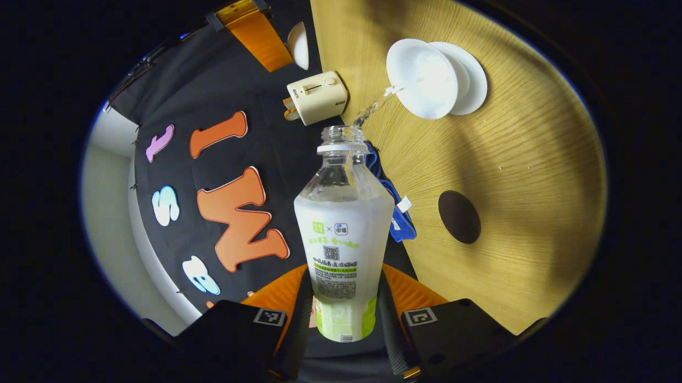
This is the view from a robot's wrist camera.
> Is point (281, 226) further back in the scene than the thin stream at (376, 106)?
yes
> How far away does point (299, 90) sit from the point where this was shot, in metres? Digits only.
0.412
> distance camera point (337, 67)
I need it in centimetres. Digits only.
41.2
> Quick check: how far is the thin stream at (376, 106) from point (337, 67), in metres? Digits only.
0.250
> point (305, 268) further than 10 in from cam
no
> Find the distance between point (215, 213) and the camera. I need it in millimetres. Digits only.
514
